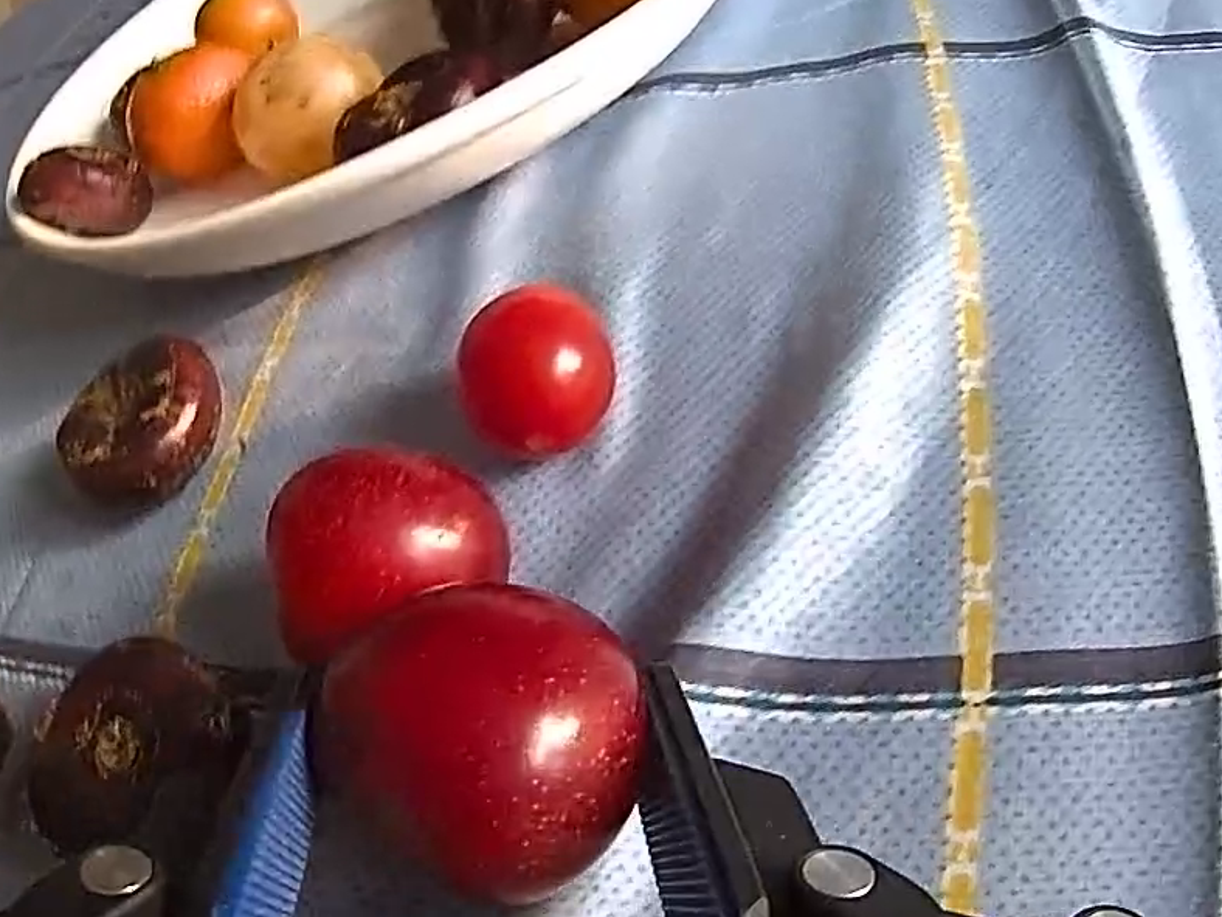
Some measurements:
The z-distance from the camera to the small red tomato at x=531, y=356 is 16 centimetres.
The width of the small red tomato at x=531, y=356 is 3 centimetres.
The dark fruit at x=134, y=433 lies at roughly 19 centimetres from the camera.
